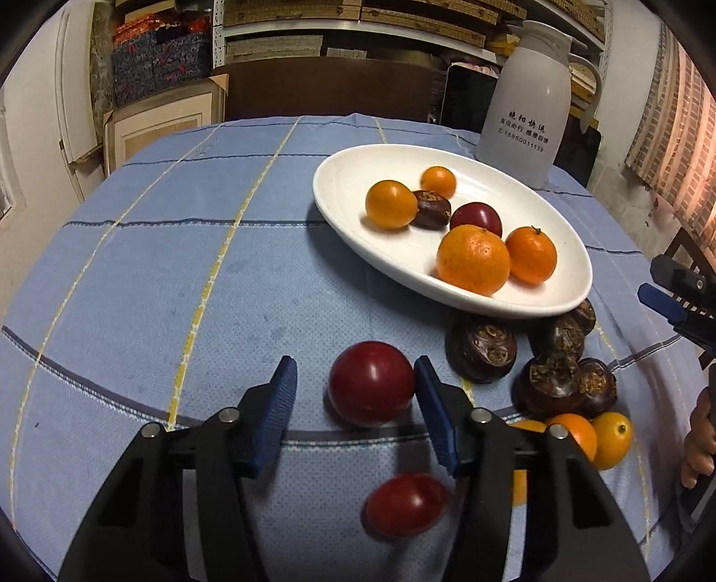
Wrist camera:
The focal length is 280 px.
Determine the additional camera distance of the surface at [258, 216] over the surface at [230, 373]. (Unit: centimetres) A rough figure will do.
9

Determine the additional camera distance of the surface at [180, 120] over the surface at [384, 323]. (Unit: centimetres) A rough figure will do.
62

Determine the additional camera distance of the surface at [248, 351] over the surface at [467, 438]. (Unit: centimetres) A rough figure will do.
7

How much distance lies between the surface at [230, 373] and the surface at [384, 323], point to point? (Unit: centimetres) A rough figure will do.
9

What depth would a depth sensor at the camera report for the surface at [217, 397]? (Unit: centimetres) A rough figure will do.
12

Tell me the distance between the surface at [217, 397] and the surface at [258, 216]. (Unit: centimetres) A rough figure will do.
16

